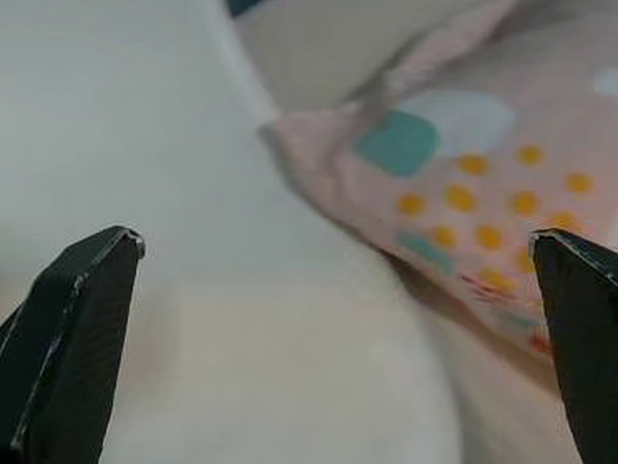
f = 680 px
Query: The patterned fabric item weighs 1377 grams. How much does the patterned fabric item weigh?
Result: The patterned fabric item weighs 1377 grams.
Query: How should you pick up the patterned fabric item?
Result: Pinch a corner gently and lift slowly.
Query: Give me the range from the camera to the point at (258,399). In millimeters, please. Answer in a sentence.
Result: The distance between the camera and the point at (258,399) comes out to 377 mm.
Query: Estimate how far from the lens pixel (465,398) is. In millimeters, please. Answer in a sentence.
Result: Looking through the camera, pixel (465,398) is about 411 mm away.
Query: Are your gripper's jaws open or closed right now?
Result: My gripper's jaws are open, with a wide gap between them.
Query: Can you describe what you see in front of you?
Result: I see a smooth, pale surface with a rounded edge filling much of the left and middle of a blurry view. To the right is a soft-looking pink fabric item, possibly a pillow, patterned with yellow dots and teal and white patches. Dark gripper fingers show at both sides.
